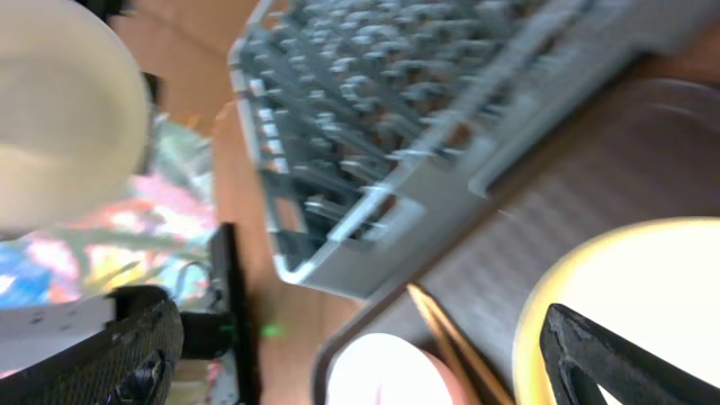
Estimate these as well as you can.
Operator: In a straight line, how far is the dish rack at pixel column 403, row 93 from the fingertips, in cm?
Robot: approx. 35 cm
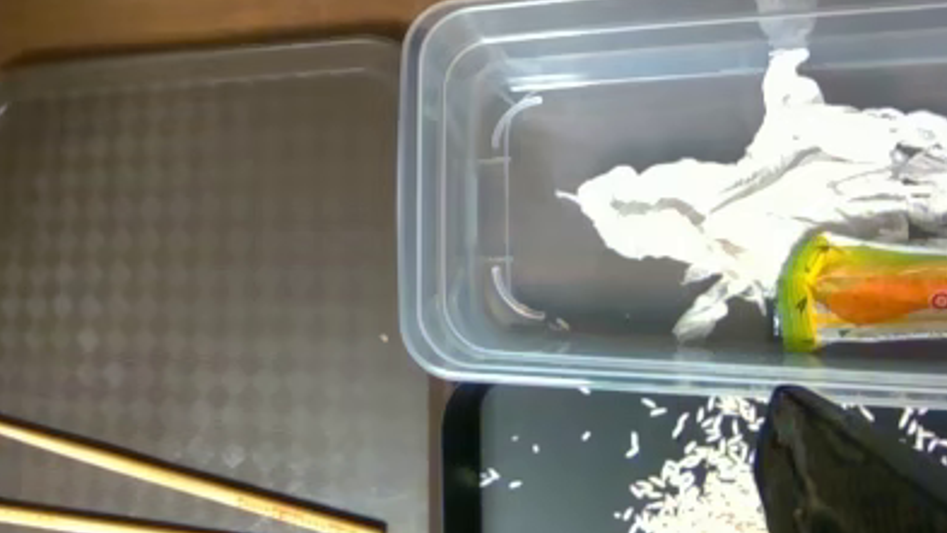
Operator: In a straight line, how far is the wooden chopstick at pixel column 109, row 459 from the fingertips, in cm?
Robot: approx. 36 cm
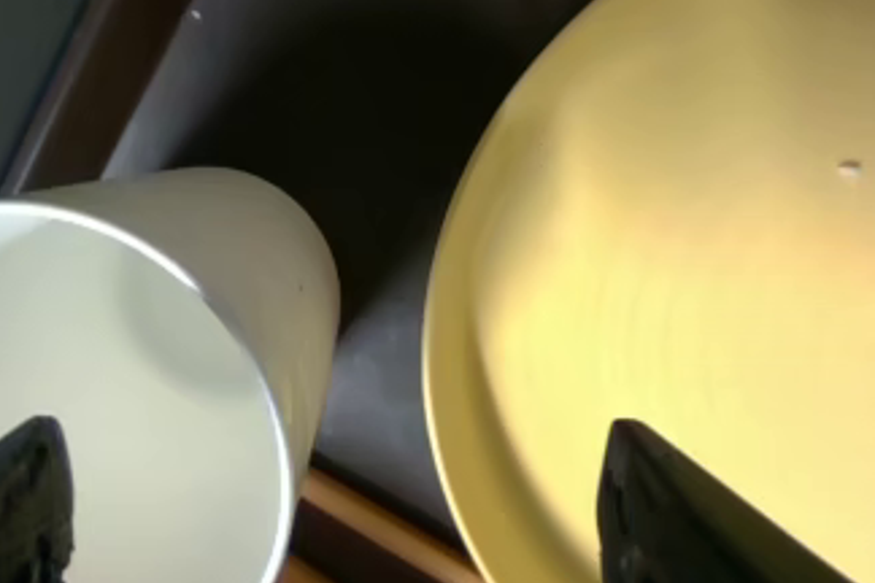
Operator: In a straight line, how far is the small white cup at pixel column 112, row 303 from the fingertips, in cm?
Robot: approx. 11 cm
